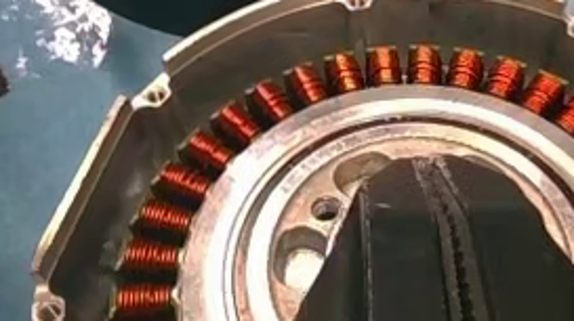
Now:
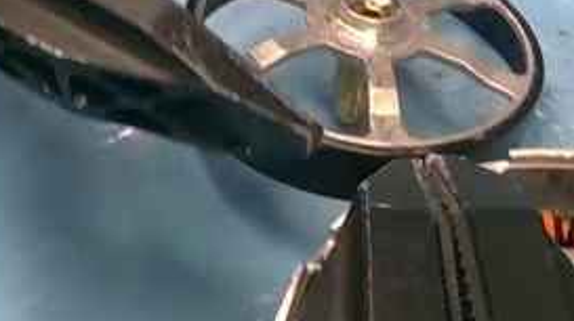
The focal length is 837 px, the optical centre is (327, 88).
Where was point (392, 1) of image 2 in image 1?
out of view
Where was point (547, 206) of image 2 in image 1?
[427, 42]
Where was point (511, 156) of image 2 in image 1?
out of view
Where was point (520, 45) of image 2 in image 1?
out of view
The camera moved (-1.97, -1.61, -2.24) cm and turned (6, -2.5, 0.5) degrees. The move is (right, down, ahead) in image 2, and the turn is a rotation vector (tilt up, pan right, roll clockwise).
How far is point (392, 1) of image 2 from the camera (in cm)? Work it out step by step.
Match in image 1: out of view, so can't triangulate
Estimated depth ≈ 20.2 cm
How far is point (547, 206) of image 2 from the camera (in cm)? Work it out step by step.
Match in image 1: (427, 42)
Lens distortion: small
Without the rotation = (427, 42) rotated by (-6, 2.5, -0.5) degrees = (464, 129)
Parallax in x = 464 - 547 = -83 px
Pixels from centre = 464 - 327 = 137 px
Depth = (focal length × move right - pixels from centre × move ahead) / parallax = (837 × (-1.97) - 137 × (-2.24)) / (-83) = (-1648.89 - (-306.88)) / (-83) = -1342.01 / (-83) = 16.2 cm
